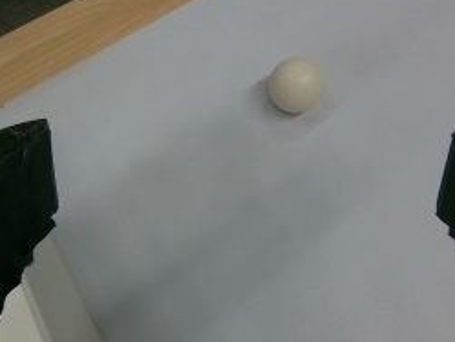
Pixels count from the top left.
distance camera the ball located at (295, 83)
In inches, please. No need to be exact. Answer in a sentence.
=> Seen from the camera, the ball located at (295, 83) lies at a depth of 11 inches.
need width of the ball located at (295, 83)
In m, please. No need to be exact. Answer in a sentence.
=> The ball located at (295, 83) has a width of 0.04 metres.
